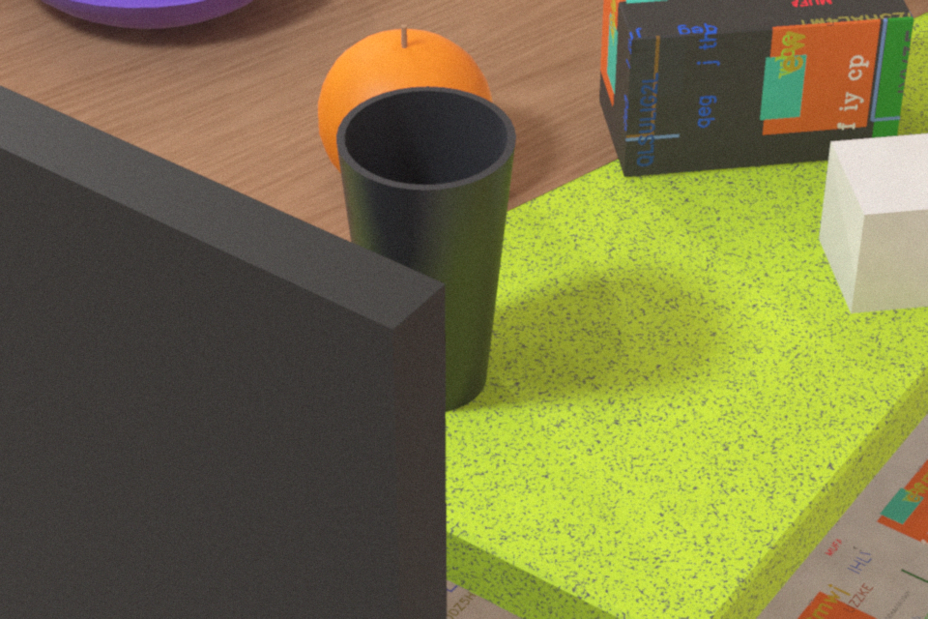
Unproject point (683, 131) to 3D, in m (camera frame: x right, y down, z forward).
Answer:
(0.095, -0.077, 1.010)

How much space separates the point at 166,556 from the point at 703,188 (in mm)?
444

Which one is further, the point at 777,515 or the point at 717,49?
the point at 717,49

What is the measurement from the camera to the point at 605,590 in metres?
0.830

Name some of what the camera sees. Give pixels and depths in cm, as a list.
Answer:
- box [748, 79]: 99.8 cm

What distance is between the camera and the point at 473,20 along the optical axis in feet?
3.681

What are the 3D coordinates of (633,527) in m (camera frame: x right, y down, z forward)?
(0.062, 0.080, 0.855)

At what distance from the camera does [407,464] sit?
21.76 inches

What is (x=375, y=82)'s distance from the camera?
0.966 m

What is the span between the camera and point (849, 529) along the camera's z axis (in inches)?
85.92

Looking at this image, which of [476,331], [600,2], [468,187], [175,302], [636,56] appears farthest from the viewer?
[600,2]

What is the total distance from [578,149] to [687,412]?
17.9 cm

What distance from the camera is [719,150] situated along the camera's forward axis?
102.0 centimetres

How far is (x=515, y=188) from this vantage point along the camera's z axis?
1017 mm

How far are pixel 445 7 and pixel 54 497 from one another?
53.0cm

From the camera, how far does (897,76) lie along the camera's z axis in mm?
1008

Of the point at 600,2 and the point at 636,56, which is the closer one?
the point at 636,56

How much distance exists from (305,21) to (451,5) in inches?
2.82
